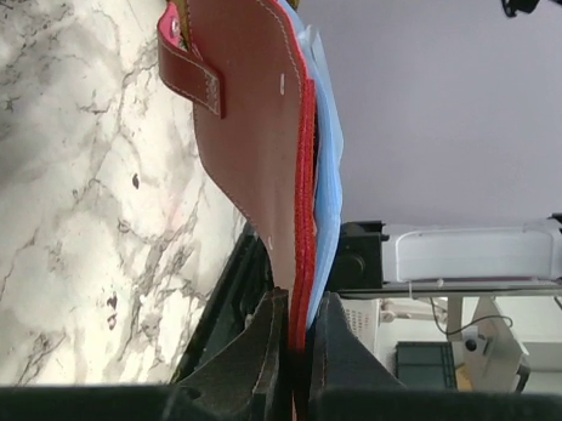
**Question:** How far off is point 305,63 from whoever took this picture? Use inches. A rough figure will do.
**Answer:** 5

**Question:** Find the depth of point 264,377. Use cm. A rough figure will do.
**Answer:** 8

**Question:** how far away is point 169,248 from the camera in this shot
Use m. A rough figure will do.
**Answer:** 0.36

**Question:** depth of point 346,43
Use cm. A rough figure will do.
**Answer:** 72

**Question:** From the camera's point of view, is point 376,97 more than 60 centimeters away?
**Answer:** yep

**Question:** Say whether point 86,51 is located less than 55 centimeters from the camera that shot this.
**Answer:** yep

